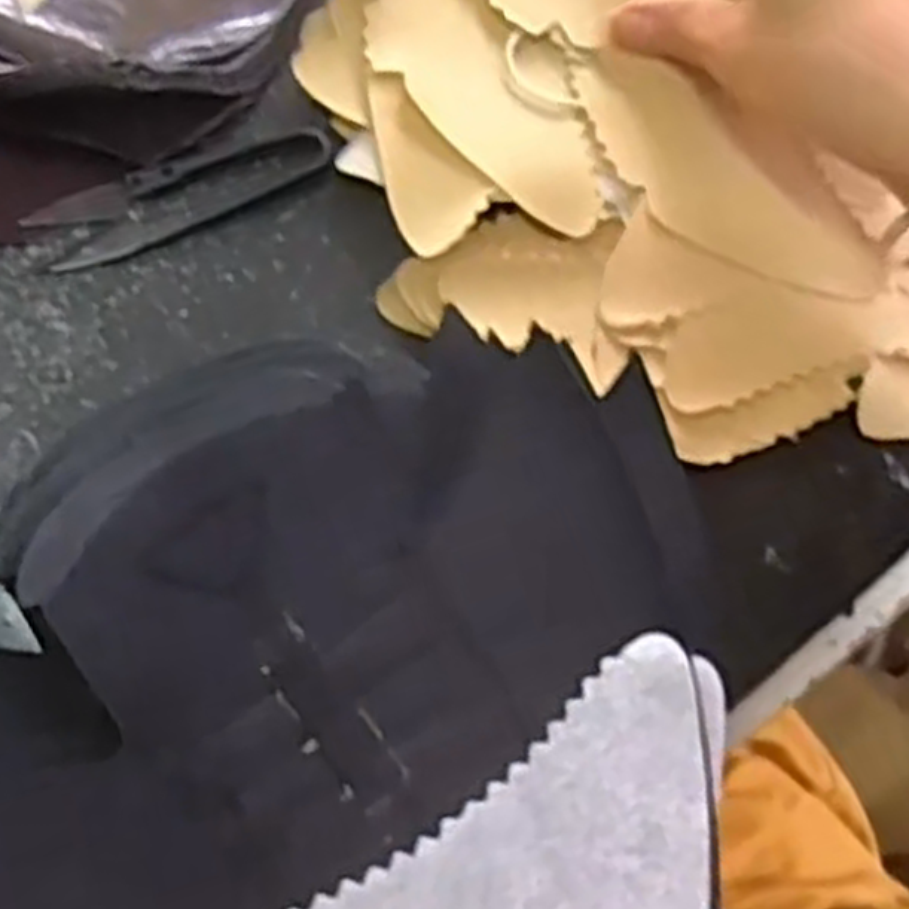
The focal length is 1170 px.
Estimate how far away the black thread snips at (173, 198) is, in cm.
38.3
